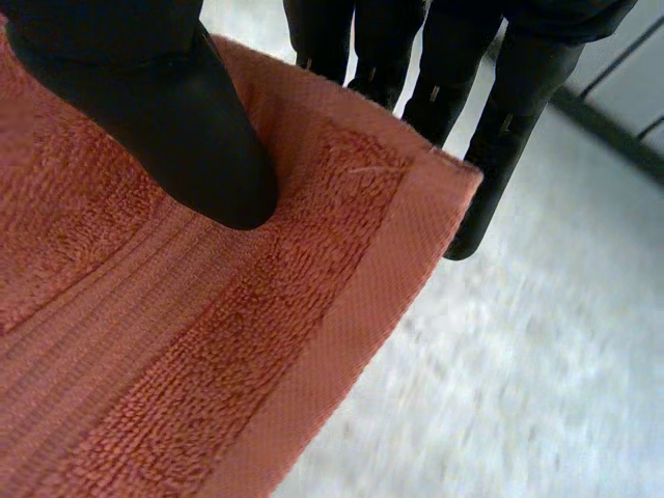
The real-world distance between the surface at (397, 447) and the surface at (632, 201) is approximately 41 in.
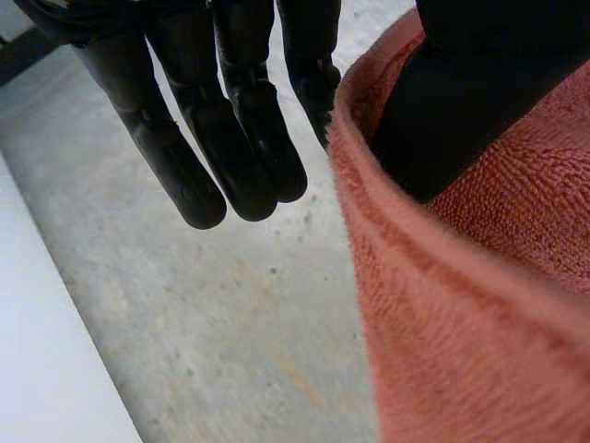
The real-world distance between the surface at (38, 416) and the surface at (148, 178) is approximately 17 in.
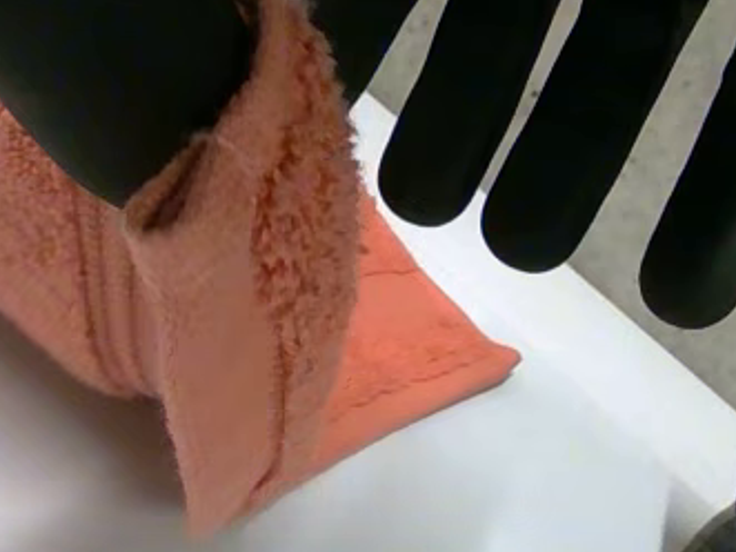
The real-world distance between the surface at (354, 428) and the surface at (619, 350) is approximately 11 in.
